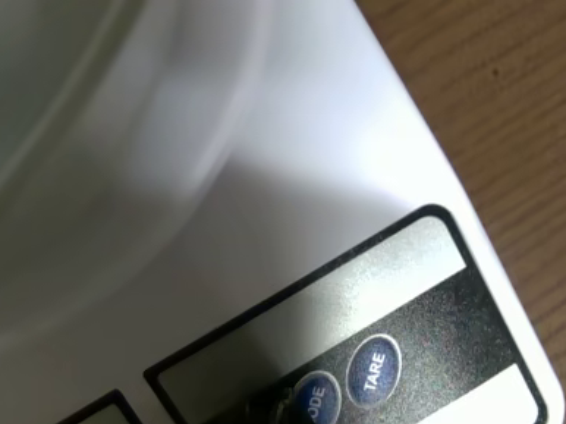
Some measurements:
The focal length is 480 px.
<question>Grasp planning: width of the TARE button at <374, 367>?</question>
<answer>11 mm</answer>
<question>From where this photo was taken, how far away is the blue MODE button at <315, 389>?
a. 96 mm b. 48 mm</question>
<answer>a. 96 mm</answer>
